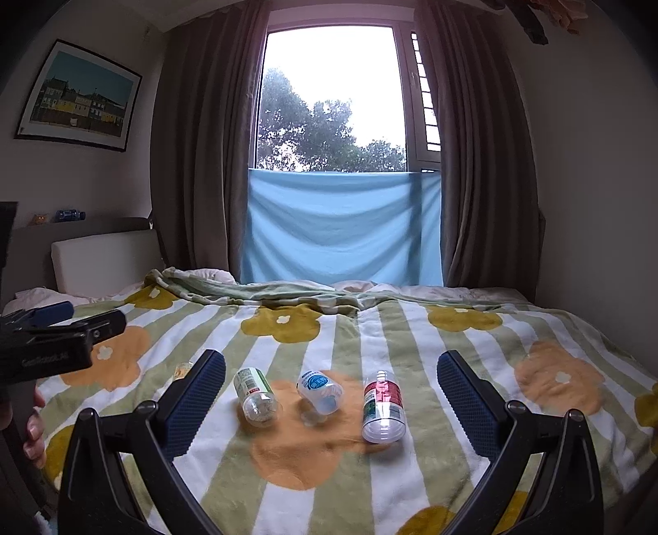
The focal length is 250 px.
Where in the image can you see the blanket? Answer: x=329, y=465
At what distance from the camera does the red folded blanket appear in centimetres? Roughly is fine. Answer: I'd need a view that shows the red folded blanket, and this one doesn't.
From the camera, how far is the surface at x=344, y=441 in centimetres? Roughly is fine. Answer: I'd say 33 centimetres.
